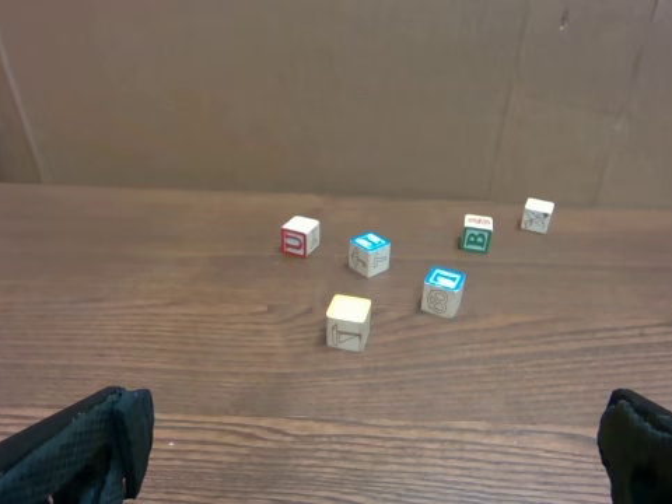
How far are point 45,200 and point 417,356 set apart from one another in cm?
51.6

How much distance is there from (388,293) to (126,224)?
0.320m

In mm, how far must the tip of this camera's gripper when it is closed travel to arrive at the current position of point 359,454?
201

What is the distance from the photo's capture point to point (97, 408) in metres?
0.084

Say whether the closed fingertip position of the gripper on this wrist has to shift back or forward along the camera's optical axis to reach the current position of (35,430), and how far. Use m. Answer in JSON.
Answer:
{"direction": "back", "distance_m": 0.021}

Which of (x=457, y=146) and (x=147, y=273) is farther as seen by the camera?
(x=457, y=146)

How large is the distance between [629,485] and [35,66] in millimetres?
750

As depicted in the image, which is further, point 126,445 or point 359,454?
point 359,454

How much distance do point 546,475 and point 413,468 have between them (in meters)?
0.079

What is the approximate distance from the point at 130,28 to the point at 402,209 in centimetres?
40.5

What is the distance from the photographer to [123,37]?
0.577m

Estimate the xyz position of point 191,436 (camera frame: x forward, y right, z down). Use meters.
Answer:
(0.286, -0.090, 0.115)

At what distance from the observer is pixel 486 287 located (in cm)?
43.2

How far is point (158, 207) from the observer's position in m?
0.577

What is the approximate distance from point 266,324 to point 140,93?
40.4 cm

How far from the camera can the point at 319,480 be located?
0.852 ft

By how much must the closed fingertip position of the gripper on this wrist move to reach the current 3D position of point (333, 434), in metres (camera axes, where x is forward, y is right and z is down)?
(0.192, -0.005, 0.081)

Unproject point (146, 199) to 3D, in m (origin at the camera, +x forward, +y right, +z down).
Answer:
(0.602, -0.246, -0.068)

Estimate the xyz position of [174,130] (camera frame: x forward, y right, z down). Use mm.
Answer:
(629, -219, -165)

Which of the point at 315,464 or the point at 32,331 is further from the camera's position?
the point at 32,331

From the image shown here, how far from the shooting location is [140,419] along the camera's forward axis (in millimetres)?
98

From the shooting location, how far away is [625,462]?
0.084m

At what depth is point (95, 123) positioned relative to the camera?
0.639 meters

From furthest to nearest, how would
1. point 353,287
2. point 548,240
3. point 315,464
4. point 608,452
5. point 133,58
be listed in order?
point 133,58, point 548,240, point 353,287, point 315,464, point 608,452

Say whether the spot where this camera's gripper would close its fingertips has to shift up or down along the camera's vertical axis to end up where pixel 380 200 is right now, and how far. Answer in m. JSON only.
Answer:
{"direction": "up", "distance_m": 0.102}

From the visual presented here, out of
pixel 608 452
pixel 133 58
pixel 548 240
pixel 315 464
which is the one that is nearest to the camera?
pixel 608 452

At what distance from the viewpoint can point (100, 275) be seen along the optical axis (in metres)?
0.444
